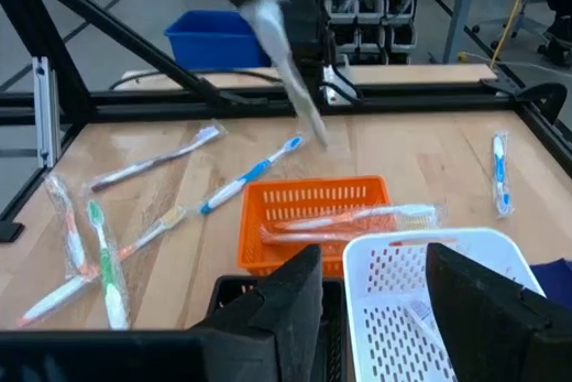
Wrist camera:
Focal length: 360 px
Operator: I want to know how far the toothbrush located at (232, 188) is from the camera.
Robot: Along the camera's viewing axis, the toothbrush located at (232, 188) is 452 mm out.
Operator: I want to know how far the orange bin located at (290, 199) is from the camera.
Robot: Along the camera's viewing axis, the orange bin is 402 mm out.
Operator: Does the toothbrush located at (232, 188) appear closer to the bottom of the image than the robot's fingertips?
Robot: No.
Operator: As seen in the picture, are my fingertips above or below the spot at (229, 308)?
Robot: The fingertips appear above the spot at (229, 308) in the picture.
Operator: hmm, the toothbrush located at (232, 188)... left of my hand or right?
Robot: Horizontally, the toothbrush located at (232, 188) is offset from the gripper to the left.
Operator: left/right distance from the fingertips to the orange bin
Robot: The lateral move that lines the hand up with the orange bin is 65 mm to the left.
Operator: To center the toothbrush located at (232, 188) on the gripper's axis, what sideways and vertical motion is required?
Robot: The alignment correction needed for the toothbrush located at (232, 188) in the end effector's frame is 146 mm to the left and 94 mm down.
